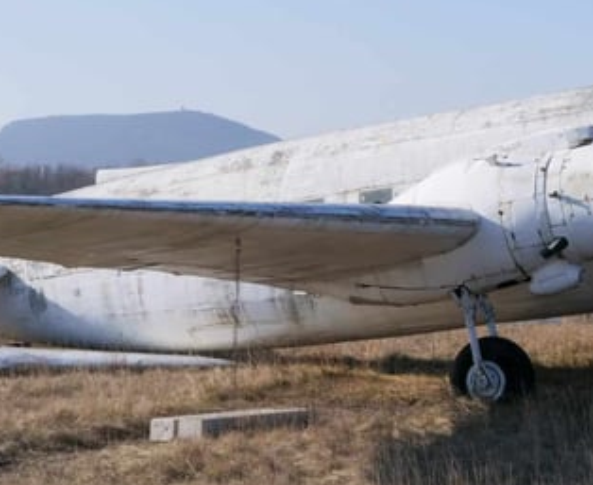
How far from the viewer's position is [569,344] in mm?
17677

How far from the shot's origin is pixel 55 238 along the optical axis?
11.6 m

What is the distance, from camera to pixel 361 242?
12.5 meters

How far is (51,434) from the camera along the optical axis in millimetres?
12596

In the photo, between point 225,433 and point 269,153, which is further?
point 269,153

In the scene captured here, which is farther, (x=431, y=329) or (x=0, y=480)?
(x=431, y=329)

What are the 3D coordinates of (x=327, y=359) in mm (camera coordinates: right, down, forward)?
(445, 1644, 17992)

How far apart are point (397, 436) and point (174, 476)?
7.44 ft

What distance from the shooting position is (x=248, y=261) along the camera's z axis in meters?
13.3

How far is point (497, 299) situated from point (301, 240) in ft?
9.34

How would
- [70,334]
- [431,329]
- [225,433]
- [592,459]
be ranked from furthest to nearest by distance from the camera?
[70,334], [431,329], [225,433], [592,459]

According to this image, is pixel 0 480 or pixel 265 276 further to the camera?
pixel 265 276

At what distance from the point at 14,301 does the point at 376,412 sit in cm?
761

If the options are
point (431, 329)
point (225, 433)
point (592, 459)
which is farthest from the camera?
point (431, 329)

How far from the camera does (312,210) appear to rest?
39.4ft

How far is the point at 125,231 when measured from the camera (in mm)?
11449

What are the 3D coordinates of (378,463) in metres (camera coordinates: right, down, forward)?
(0.69, 1.85, 10.75)

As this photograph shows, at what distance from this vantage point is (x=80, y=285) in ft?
60.0

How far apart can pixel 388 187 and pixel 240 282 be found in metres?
2.16

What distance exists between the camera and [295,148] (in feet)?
53.9

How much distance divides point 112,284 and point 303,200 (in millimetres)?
3663

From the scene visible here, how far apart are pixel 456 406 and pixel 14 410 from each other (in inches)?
190

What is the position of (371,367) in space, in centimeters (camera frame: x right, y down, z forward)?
(101, 168, 1719)
